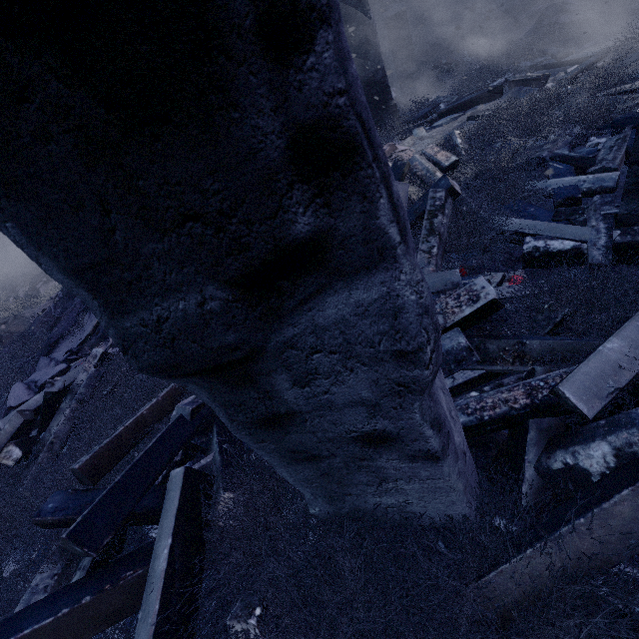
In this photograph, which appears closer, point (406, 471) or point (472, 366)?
point (406, 471)

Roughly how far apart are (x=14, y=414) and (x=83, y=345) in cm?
208

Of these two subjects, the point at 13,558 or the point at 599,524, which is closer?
the point at 599,524

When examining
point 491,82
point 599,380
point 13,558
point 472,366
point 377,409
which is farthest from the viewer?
point 491,82

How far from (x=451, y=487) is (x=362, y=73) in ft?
27.4

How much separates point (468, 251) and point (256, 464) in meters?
2.83

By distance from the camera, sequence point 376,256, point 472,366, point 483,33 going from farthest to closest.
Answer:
point 483,33 → point 472,366 → point 376,256

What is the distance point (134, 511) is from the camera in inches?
91.7

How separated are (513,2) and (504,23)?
498mm

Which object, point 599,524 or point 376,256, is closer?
point 376,256

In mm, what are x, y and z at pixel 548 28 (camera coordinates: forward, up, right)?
(7125, 6490, 5110)

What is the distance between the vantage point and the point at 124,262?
70 centimetres

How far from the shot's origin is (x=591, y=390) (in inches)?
62.1

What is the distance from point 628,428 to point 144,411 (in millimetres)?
3347

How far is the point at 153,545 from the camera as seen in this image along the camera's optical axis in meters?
2.10

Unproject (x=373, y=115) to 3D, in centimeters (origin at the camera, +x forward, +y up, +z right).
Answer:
(725, 463, 123)

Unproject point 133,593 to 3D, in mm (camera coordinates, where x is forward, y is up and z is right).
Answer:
(1875, -1608, -1093)

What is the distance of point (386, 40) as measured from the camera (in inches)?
366

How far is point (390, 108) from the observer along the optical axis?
278 inches

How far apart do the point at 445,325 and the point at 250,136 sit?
6.50ft

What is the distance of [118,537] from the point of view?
2.32 metres

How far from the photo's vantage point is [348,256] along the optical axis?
79 cm

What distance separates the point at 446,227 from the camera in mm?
3232
